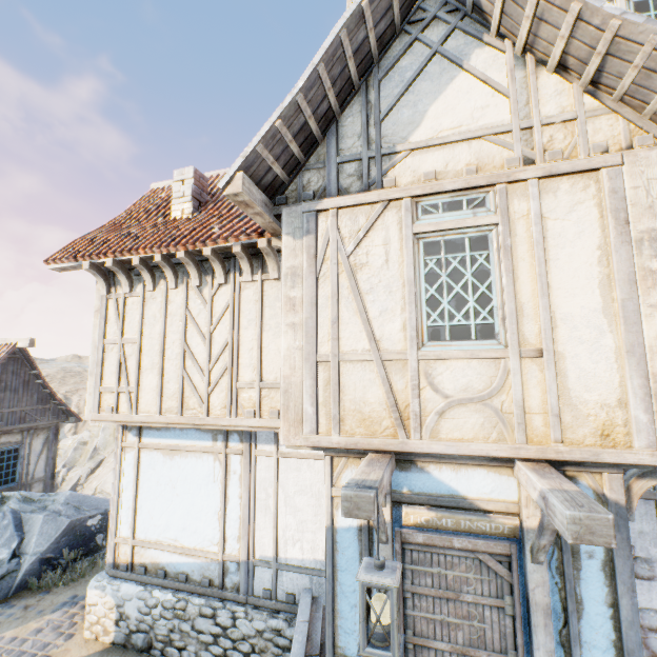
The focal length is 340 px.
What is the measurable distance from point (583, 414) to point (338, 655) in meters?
3.71

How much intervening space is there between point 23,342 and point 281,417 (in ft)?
40.0

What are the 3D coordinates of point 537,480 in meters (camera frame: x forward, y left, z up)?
(2.70, -1.69, -1.23)

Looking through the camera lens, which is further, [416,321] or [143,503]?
[143,503]

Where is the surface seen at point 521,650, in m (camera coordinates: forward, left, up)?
(3.22, -1.86, -3.10)

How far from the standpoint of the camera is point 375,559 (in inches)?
97.4

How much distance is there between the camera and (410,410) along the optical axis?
144 inches

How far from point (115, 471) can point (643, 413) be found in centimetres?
839

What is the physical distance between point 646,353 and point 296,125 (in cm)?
445

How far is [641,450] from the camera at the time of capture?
9.86 ft

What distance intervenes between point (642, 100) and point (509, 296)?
2419 mm

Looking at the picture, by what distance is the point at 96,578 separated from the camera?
6.49 metres

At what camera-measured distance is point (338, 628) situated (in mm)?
3794

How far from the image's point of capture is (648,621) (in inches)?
148

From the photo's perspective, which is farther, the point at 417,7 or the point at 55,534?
the point at 55,534

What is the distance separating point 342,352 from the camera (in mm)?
3968

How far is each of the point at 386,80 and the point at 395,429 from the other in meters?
4.46

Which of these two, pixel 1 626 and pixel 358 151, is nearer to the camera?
pixel 358 151

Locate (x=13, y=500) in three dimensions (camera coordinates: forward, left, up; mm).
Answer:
(9296, 8633, -4712)

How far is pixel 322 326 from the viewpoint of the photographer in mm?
4079

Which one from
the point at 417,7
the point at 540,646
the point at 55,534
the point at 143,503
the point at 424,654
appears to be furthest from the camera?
the point at 55,534

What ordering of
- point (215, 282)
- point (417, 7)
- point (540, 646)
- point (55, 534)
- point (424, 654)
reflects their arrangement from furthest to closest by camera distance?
point (55, 534), point (215, 282), point (417, 7), point (424, 654), point (540, 646)

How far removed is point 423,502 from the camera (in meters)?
3.66
